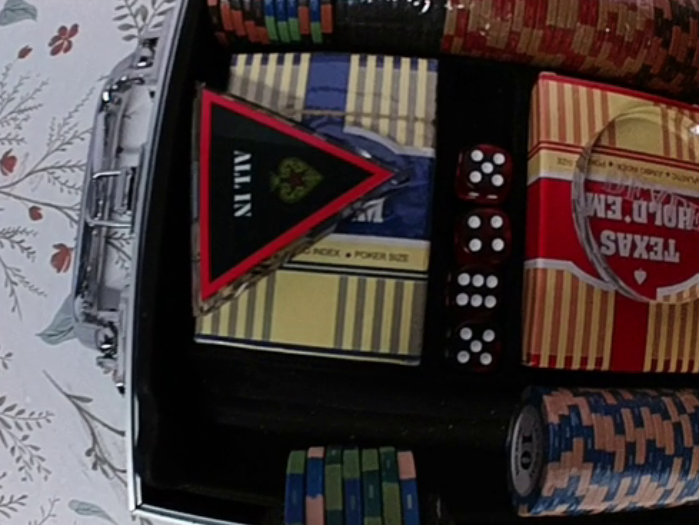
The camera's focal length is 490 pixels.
Prompt: What distance is the spot at [329, 241] from the camera at? Answer in a sentence.
Response: The camera is 134 mm from the spot at [329, 241].

Prompt: how far between the spot at [279, 195] and the spot at [489, 428]
Tell me briefly.
Response: Roughly 99 mm in a straight line.

Prompt: does the spot at [66, 195] sit further than 300 mm away from the lens
Response: No

